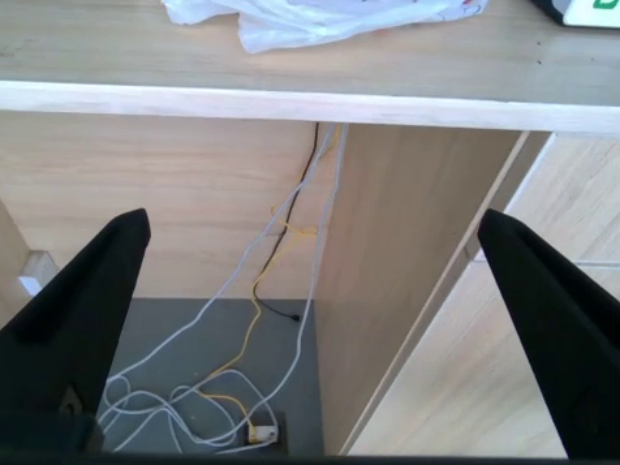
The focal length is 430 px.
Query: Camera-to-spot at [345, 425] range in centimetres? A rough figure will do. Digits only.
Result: 80
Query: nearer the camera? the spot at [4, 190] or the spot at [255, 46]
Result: spot at [255, 46]
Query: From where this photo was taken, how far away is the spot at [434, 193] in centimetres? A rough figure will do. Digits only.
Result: 44
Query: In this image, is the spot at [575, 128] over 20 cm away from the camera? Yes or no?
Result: yes
